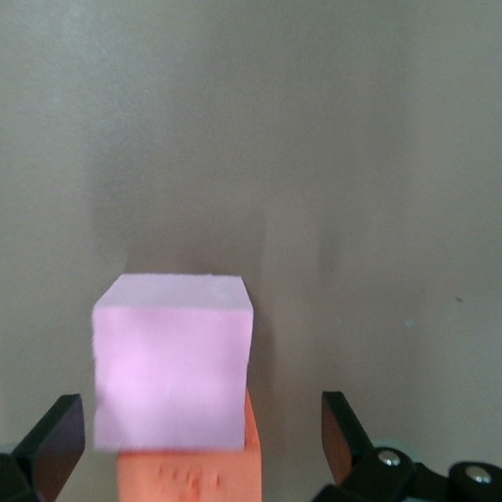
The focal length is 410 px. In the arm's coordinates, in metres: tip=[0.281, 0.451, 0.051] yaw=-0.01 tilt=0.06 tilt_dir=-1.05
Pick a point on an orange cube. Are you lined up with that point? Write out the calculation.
Orange cube: pixel (195, 476)
Where the gripper would land: (202, 400)
Gap right in the picture ≈ -0.004 m
Gap up in the picture ≈ -0.029 m
Picture right, in the arm's axes = (cos(yaw), sin(yaw)) = (cos(-0.01), sin(-0.01)) = (1.000, -0.010)
Picture up, in the arm's axes = (-sin(yaw), cos(yaw)) = (0.010, 1.000)
Move = gap right × picture right + gap up × picture up = -0.004 × (1.000, -0.010) + (-0.029) × (0.010, 1.000) = (-0.004, -0.029) m
Goal = tip + move = (0.281, 0.451) + (-0.004, -0.029) = (0.277, 0.422) m
Distance to move = √((-0.004)² + (-0.029)²) = 0.029 m
Lined up (within 0.02 m)? 0.029 ≥ 0.02, so no
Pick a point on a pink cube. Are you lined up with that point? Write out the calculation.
Pink cube: pixel (174, 357)
Where the gripper would land: (202, 400)
Gap right in the picture ≈ -0.010 m
Gap up in the picture ≈ 0.024 m
Picture right, in the arm's axes = (cos(yaw), sin(yaw)) = (cos(-0.01), sin(-0.01)) = (1.000, -0.010)
Picture up, in the arm's axes = (-sin(yaw), cos(yaw)) = (0.010, 1.000)
Move = gap right × picture right + gap up × picture up = -0.010 × (1.000, -0.010) + 0.024 × (0.010, 1.000) = (-0.010, 0.024) m
Goal = tip + move = (0.281, 0.451) + (-0.010, 0.024) = (0.271, 0.475) m
Distance to move = √((-0.010)² + 0.024²) = 0.026 m
Lined up (within 0.02 m)? 0.026 ≥ 0.02, so no
